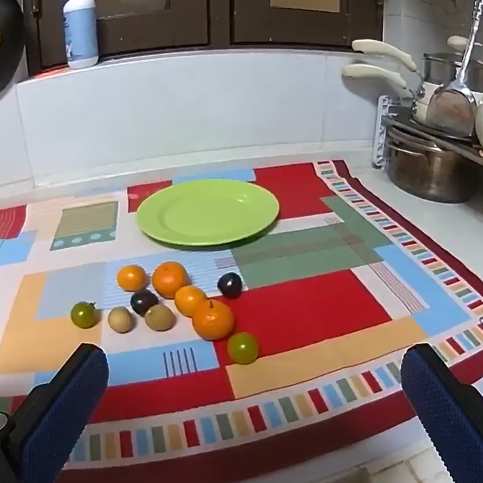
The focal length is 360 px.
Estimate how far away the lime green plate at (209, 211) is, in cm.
56.0
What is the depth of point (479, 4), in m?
0.443
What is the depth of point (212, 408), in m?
0.270
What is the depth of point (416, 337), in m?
0.333
